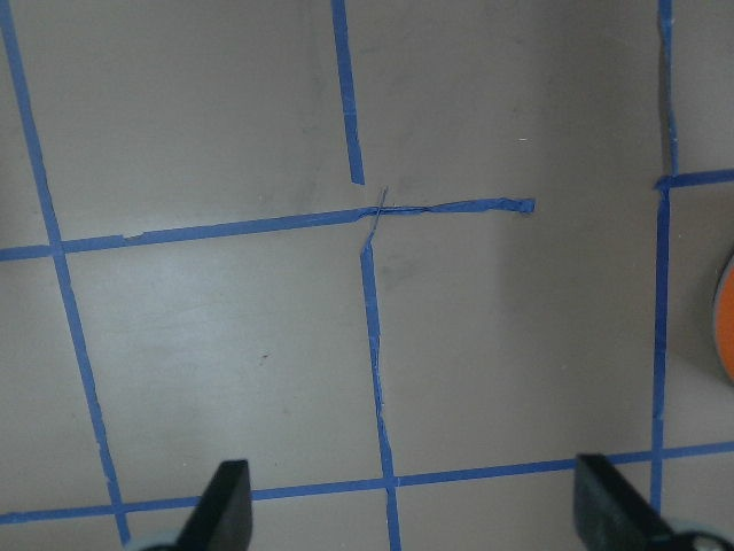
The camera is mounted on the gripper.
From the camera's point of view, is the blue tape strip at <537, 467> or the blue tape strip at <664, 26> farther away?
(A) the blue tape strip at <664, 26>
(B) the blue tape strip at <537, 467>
B
